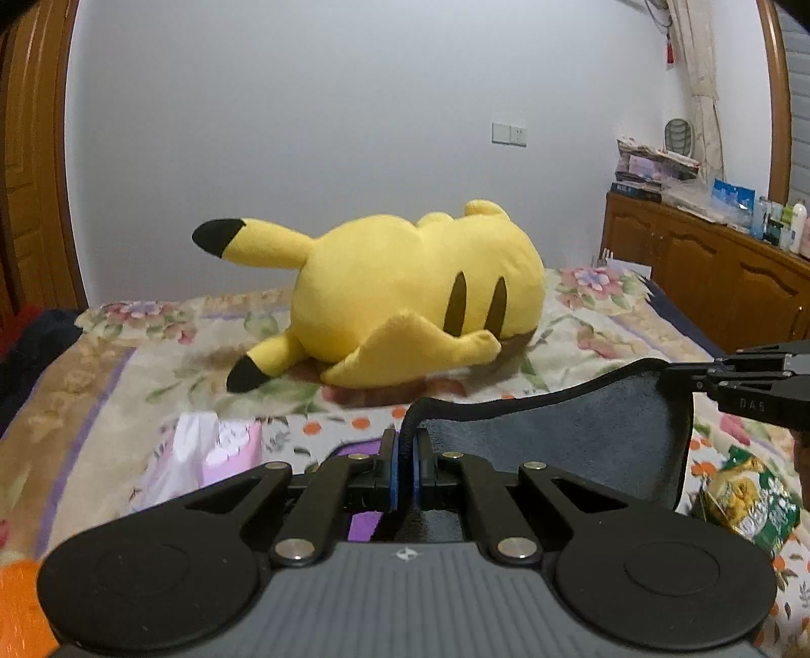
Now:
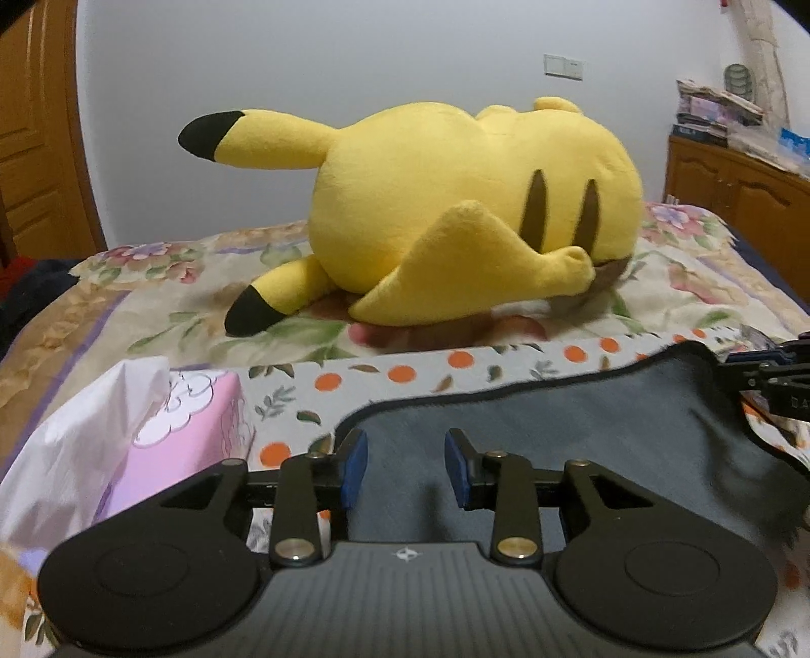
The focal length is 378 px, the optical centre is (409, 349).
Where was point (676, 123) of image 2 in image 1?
[615, 180]
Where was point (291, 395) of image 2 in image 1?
[288, 437]
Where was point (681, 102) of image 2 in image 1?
[620, 160]
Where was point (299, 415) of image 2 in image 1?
[295, 450]
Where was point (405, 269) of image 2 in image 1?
[362, 352]
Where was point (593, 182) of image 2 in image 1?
[501, 279]
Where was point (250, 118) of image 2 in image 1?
[250, 228]
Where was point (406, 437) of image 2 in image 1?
hidden
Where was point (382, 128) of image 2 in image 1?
[347, 241]
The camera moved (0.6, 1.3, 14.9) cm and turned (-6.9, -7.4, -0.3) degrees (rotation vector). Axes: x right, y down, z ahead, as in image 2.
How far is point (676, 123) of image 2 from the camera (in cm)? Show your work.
Same point in image 1: (615, 180)
Lens distortion: too large to triangulate
Depth by eye ~ 117.5 cm
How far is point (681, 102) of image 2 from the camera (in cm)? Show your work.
Same point in image 1: (620, 160)
Lens distortion: too large to triangulate
Depth by eye ~ 109.2 cm
